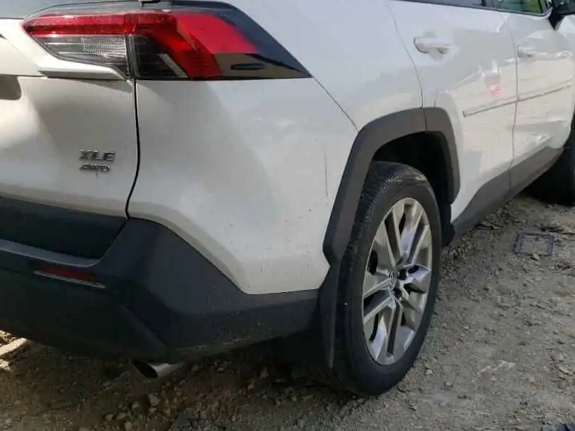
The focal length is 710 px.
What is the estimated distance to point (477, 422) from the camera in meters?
2.62

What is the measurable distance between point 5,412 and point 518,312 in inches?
92.0

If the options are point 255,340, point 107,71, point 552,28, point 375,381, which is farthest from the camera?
point 552,28

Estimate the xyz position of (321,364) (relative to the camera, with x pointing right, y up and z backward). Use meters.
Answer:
(0.11, -0.48, -2.34)

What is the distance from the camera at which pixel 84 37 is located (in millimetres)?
1726

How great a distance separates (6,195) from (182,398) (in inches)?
45.6

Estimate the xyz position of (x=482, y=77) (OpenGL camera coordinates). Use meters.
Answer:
(0.86, 0.61, -3.13)

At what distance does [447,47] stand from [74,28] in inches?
63.6

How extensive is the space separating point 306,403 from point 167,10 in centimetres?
163

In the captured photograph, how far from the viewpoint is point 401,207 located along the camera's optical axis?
2646 millimetres

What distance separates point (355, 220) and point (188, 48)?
2.97ft

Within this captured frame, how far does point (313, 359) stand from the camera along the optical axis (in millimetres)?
2332

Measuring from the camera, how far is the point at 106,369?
2.93 meters

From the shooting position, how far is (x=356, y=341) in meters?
2.42

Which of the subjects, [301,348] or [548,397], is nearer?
[301,348]

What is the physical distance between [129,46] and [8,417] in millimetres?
1584

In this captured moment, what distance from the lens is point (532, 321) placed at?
3.40 meters

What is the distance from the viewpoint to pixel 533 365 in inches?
118

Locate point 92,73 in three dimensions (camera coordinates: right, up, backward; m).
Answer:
(-0.48, 0.35, -1.73)

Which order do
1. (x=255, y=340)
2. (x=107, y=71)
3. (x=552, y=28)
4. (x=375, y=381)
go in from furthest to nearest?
(x=552, y=28)
(x=375, y=381)
(x=255, y=340)
(x=107, y=71)

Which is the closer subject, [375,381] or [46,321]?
[46,321]

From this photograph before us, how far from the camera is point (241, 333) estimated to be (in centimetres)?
203

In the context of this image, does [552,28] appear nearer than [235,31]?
No
